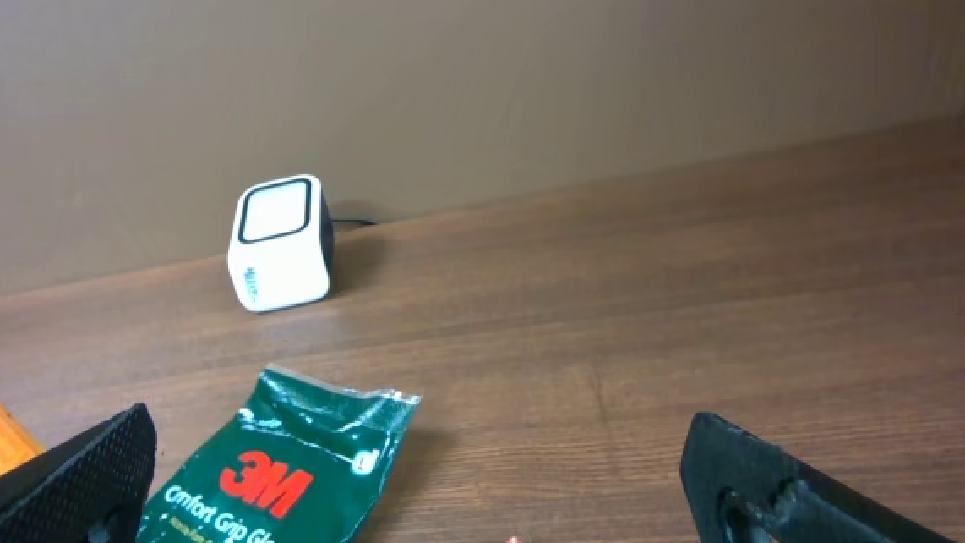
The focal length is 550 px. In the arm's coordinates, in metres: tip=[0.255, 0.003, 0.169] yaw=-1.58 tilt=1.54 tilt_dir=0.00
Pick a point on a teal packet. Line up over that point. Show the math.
Teal packet: pixel (279, 482)
Going straight down, the gripper lands: below the picture
Error right in the picture ~ -0.119 m
Error up in the picture ~ 0.147 m
Picture right, in the arm's axes = (cos(yaw), sin(yaw)) = (cos(-1.58), sin(-1.58)) = (-0.009, -1.000)
Picture up, in the arm's axes = (-sin(yaw), cos(yaw)) = (1.000, -0.009)
Move = error right * picture right + error up * picture up = -0.119 * (-0.009, -1.000) + 0.147 * (1.000, -0.009) = (0.148, 0.118) m
Target = tip + move = (0.255, 0.003) + (0.148, 0.118) = (0.403, 0.121) m
Length of the move = sqrt(0.148**2 + 0.118**2) = 0.189 m
Lined up before moving (within 0.02 m)? 0.189 >= 0.02, so no
